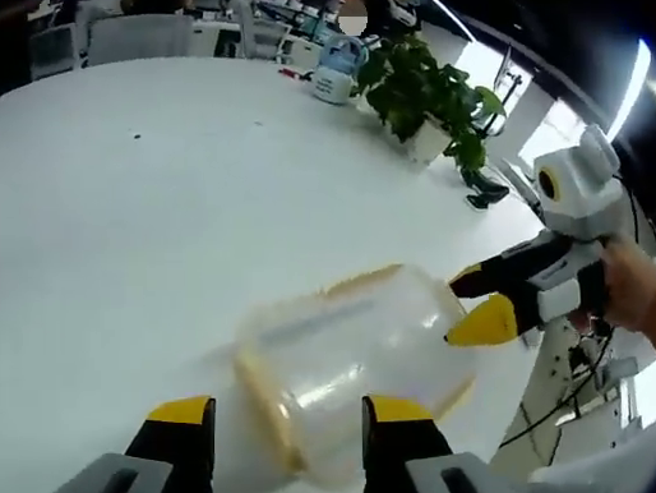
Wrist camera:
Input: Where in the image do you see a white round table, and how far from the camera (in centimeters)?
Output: [126, 231], 20.2 cm
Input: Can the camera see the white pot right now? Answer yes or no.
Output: yes
